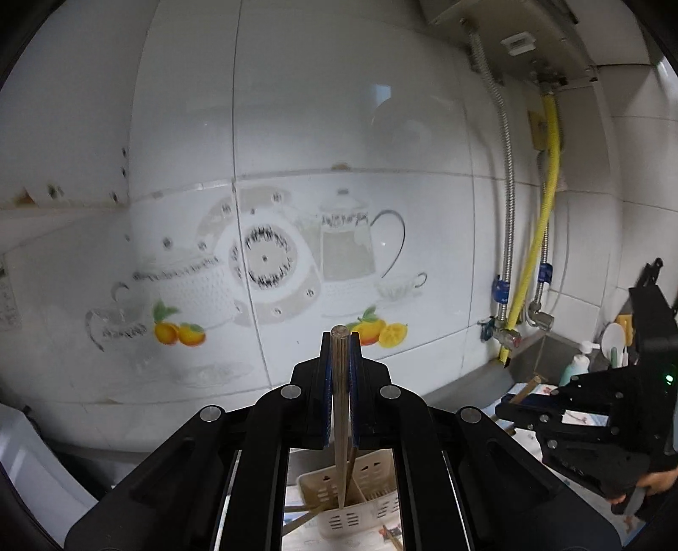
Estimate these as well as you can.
> For my depth test, please say which of pixel [399, 409] and pixel [172, 254] is the farther object.
Pixel [172, 254].
> For my depth test, please say which of pixel [515, 355] and pixel [157, 402] is the farther object.
Pixel [515, 355].
> For my depth test, please say which of pixel [129, 209] and pixel [296, 81] is the farther object.
Pixel [296, 81].
> What depth would a depth sensor at the camera report for pixel [269, 353]?
11.7 in.
> Any idea how far pixel [172, 254] is from pixel [399, 409]?
10.4 in.
